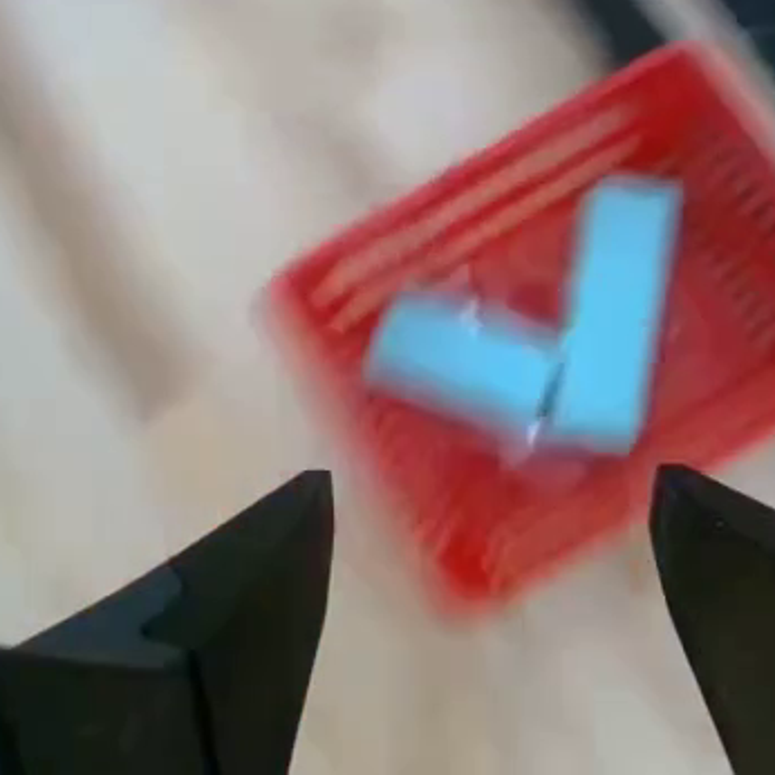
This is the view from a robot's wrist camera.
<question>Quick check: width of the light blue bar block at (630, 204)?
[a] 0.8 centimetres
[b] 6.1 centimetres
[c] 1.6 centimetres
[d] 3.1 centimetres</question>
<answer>d</answer>
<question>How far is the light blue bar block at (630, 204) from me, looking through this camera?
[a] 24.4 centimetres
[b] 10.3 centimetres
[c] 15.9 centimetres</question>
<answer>a</answer>
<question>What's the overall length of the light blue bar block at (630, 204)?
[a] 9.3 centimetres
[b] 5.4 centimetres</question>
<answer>a</answer>
